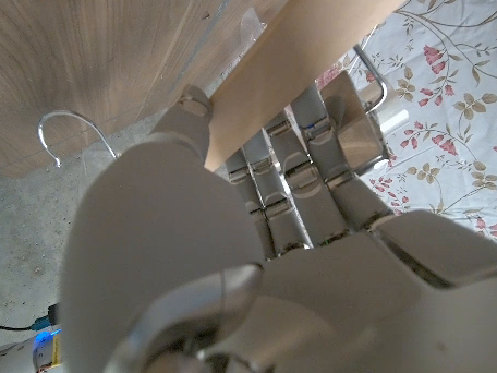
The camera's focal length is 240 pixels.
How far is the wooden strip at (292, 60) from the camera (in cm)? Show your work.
True size ≈ 2.8 cm
Edge pixels: (266, 30), (312, 82)
Size in pixels = sqrt((312 - 266)^2 + (82 - 30)^2) = 69 px
Depth = focal length * true size / size in pixels = 240 * 2.8 / 69 = 9.7 cm
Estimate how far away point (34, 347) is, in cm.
33.5
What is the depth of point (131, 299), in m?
0.045
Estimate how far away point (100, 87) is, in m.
0.447
